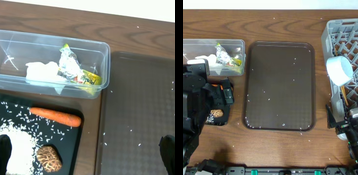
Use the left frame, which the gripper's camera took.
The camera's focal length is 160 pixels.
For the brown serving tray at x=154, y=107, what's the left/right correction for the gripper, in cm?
Right 18.9 cm.
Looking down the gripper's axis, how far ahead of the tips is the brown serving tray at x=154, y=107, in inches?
12.0 in.
